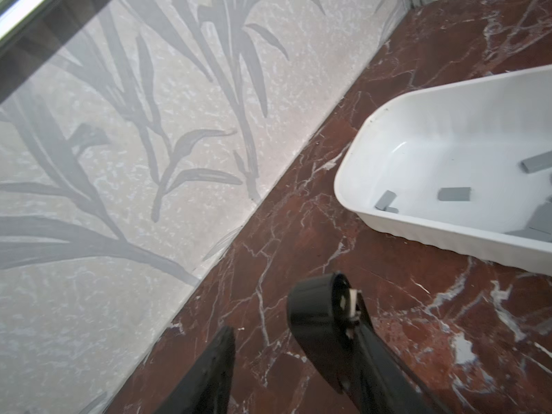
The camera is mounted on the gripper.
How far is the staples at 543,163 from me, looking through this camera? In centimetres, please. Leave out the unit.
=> 19.5
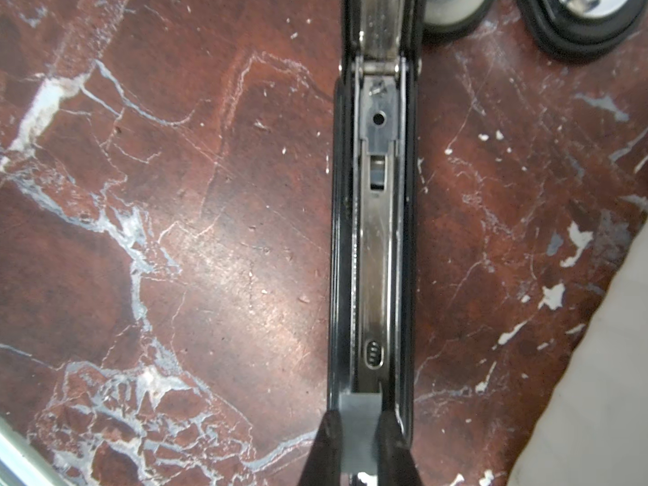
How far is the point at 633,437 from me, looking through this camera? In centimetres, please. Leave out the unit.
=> 7.3
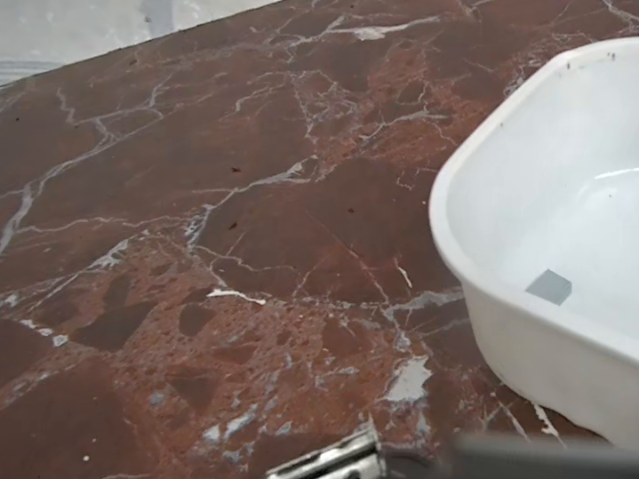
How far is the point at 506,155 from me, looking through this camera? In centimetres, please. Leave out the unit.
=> 22.4
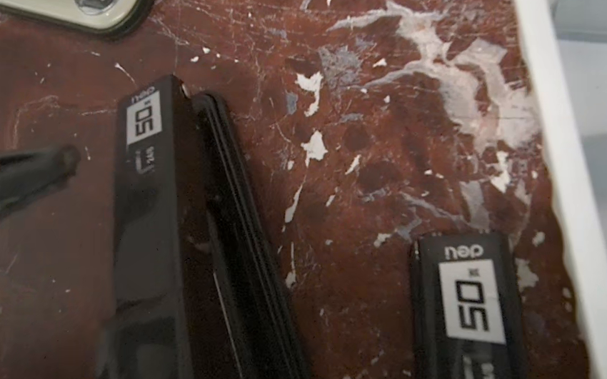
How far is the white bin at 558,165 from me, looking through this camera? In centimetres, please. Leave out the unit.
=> 9.6
